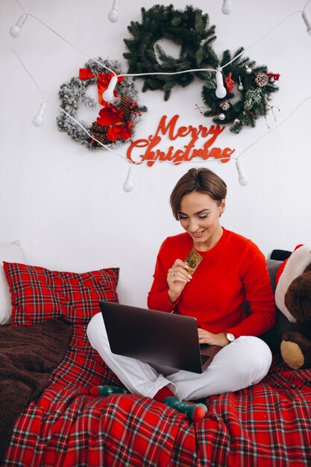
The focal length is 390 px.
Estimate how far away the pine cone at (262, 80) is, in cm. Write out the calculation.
Edges: (261, 72), (261, 87)
True size ≈ 8.0 cm
Size in the image = 87 - 72 = 15 px
Distance = focal length · true size / size in the image = 390 · 8.0 / 15 = 208.0 cm
